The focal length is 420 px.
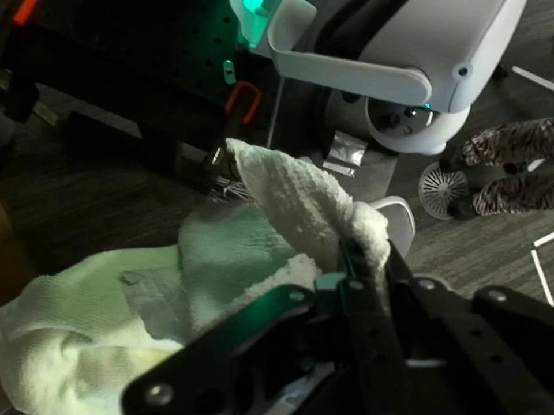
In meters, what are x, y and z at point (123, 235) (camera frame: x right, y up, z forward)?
(-0.485, -0.089, 1.359)

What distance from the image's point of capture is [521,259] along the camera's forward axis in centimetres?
173.3

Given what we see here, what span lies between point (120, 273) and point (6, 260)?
41.1 centimetres

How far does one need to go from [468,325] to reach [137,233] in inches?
53.60

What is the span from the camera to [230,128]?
41.2 cm

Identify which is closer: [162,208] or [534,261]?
[162,208]

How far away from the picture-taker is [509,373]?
0.267 feet

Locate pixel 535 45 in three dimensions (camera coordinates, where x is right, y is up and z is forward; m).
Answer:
(1.100, 0.691, 1.775)

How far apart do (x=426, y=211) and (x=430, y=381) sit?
1650 millimetres

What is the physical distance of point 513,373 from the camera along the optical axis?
8.1 cm

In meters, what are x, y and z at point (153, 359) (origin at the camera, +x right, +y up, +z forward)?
(-0.092, -0.114, 0.319)

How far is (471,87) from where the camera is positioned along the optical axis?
0.945ft

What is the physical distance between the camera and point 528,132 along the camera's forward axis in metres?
1.417

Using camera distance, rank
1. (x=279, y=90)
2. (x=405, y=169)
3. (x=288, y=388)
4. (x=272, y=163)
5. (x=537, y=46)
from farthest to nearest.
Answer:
1. (x=537, y=46)
2. (x=405, y=169)
3. (x=279, y=90)
4. (x=272, y=163)
5. (x=288, y=388)

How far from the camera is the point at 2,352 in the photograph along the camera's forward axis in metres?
0.320

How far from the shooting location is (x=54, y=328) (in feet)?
0.995

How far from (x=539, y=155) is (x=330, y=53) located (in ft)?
4.596

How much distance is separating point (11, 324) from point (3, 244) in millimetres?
385

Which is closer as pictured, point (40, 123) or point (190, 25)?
point (190, 25)

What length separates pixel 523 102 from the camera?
175.4 centimetres

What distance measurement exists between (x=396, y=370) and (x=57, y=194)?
1.429m

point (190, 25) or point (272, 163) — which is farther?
point (190, 25)

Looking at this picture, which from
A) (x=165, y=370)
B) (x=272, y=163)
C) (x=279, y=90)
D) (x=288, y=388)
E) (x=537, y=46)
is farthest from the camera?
(x=537, y=46)
